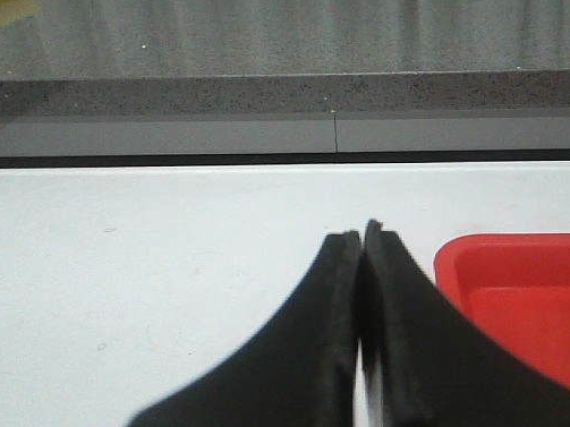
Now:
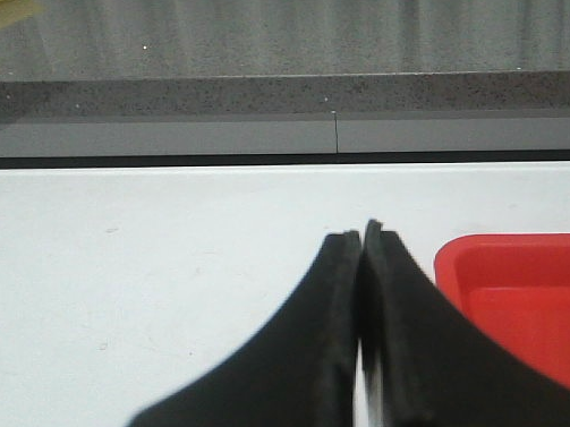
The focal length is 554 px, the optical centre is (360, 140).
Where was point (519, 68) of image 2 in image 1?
[519, 67]
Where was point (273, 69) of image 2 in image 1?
[272, 68]
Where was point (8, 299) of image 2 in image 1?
[6, 299]
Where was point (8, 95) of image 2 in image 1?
[6, 94]
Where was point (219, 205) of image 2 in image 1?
[218, 205]
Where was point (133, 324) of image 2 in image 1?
[131, 324]
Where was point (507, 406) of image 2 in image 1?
on the gripper
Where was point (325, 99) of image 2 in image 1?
[325, 98]
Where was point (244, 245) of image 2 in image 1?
[243, 244]
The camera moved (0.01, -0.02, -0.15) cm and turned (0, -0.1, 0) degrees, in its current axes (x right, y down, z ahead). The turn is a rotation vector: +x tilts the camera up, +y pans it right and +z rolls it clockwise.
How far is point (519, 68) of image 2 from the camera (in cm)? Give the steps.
Match in image 1: (519, 67)
Lens distortion: small
Corrected for the turn = (519, 67) rotated by (0, 0.1, 0) degrees = (520, 67)
Disparity in x = 520 - 519 = 1 px, too small to triangulate
Estimated depth ≈ 52.3 cm
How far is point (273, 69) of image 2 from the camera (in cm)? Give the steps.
Match in image 1: (272, 68)
Lens distortion: small
Corrected for the turn = (272, 68) rotated by (0, 0.1, 0) degrees = (273, 68)
Disparity in y = 68 - 69 = -1 px, too small to triangulate
Estimated depth ≈ 54.8 cm
